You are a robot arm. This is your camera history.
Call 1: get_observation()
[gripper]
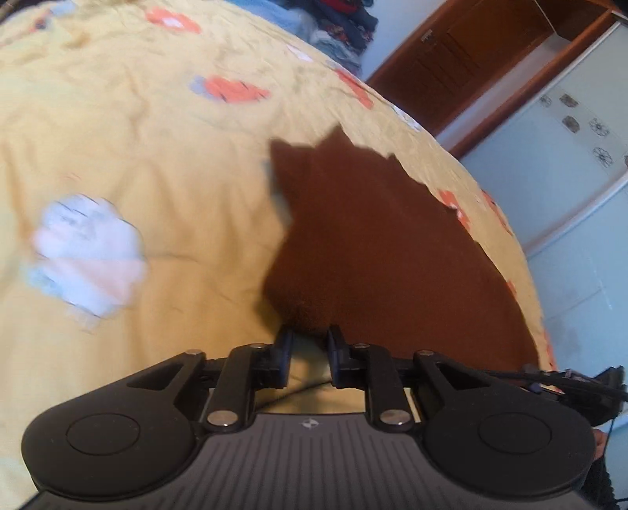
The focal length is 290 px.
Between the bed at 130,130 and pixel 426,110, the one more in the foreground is the bed at 130,130.
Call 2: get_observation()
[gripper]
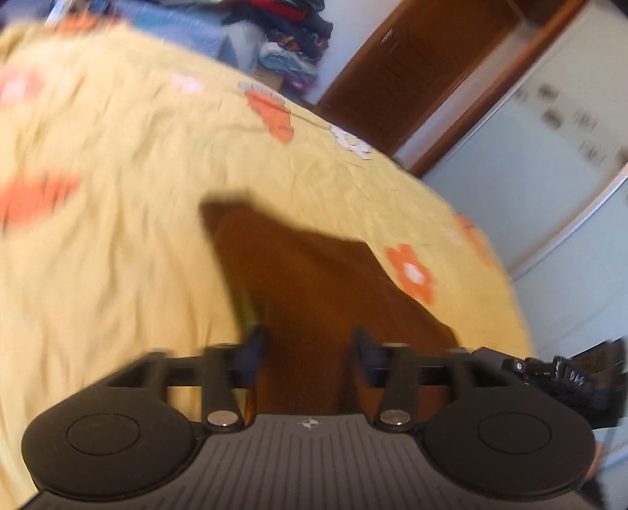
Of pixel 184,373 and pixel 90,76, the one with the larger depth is pixel 90,76.
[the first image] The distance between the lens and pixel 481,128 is 129.1 centimeters.
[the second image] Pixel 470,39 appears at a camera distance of 160.6 centimeters.
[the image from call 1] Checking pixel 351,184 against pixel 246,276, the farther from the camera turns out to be pixel 351,184.
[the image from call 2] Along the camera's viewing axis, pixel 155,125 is 24.5 centimeters out.
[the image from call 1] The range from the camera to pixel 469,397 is 6.2 centimeters.
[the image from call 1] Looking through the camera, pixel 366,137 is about 39.6 centimeters away.
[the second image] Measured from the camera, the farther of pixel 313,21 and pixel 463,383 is pixel 313,21.
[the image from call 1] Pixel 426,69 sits 191.7 centimeters from the camera.
